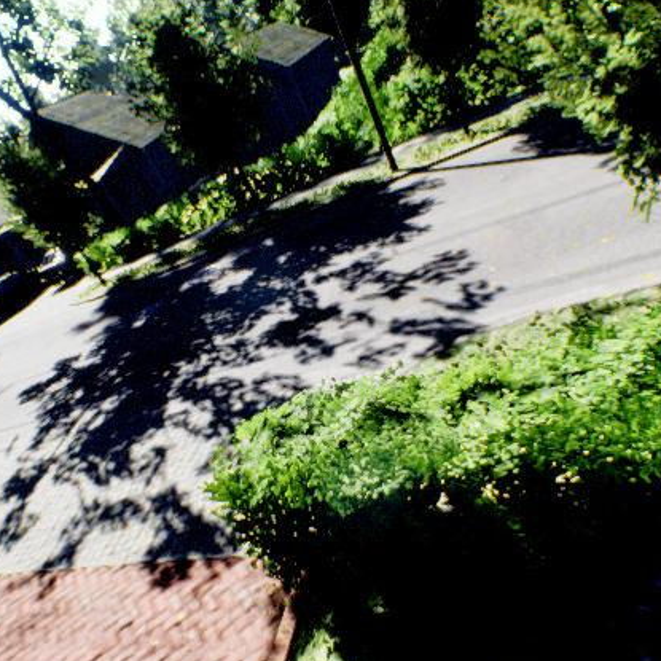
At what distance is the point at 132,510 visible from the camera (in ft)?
24.9

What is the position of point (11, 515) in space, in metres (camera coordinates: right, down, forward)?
(-5.97, 3.47, 9.01)

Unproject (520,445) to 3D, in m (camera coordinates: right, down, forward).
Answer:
(1.36, 0.84, 3.66)

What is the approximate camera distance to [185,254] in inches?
761

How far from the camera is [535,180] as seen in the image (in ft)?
37.0

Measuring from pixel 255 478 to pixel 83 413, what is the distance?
8.75 meters

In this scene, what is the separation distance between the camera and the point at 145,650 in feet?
17.2

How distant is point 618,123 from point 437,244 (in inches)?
241

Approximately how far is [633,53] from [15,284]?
2943cm

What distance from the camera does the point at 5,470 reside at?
35.4 ft

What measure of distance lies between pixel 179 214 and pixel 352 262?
12205 mm

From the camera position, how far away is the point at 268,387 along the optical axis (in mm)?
8926

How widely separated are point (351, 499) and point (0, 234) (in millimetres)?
34319

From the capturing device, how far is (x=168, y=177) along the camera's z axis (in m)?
32.4

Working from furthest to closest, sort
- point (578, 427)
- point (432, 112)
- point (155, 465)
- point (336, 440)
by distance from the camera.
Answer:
point (432, 112) > point (155, 465) > point (336, 440) > point (578, 427)

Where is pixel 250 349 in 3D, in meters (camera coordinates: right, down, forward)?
(-1.66, 0.43, 10.50)

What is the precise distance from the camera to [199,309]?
13.9 metres

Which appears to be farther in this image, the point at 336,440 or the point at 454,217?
the point at 454,217

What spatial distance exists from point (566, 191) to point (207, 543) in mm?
9017

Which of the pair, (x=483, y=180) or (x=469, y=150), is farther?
(x=469, y=150)

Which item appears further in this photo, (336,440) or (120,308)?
(120,308)

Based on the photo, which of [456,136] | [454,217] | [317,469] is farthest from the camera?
[456,136]

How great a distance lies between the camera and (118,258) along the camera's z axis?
79.2ft
